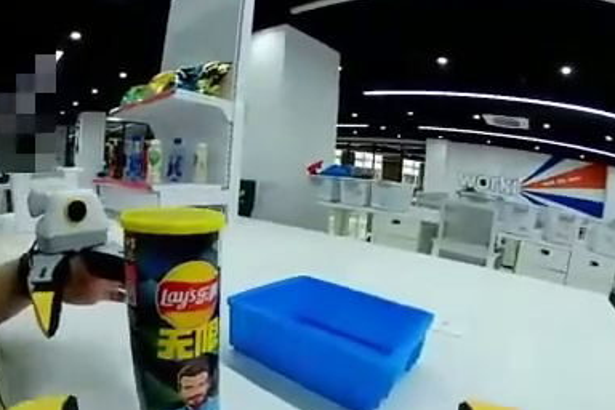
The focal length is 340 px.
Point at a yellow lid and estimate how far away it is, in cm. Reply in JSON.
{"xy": [141, 220], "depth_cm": 18.3}
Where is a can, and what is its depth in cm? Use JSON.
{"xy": [173, 273], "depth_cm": 19.0}
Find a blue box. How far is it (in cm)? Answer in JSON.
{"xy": [281, 332], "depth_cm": 37.6}
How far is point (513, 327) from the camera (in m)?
0.508
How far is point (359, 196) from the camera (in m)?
2.779
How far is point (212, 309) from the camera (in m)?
0.213
